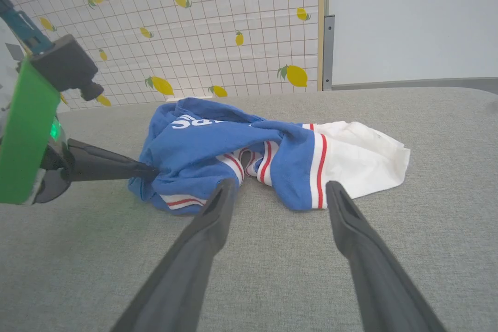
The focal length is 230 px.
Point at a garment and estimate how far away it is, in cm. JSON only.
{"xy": [254, 146], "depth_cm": 25.5}
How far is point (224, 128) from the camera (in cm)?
23.7
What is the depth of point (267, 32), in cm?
75.4
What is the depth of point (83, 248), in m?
0.232
